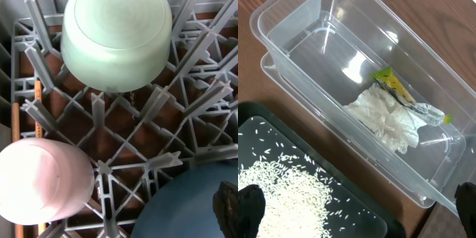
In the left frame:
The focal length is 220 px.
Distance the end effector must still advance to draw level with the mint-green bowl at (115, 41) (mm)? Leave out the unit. 128
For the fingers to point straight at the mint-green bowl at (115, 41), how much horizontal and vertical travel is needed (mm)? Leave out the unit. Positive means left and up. [-10, +55]
